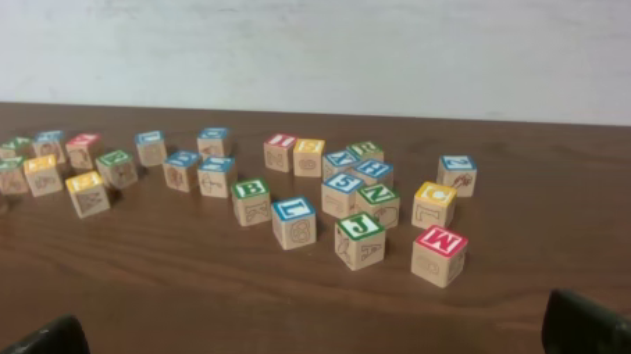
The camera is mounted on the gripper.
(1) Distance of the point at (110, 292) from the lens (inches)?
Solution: 14in
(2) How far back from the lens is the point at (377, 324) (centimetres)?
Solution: 31cm
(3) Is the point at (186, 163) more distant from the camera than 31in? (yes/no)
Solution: no
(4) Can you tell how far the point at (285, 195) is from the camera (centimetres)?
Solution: 46cm
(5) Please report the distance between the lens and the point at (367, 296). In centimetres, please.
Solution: 34cm
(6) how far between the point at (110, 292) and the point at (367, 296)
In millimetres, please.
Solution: 198mm
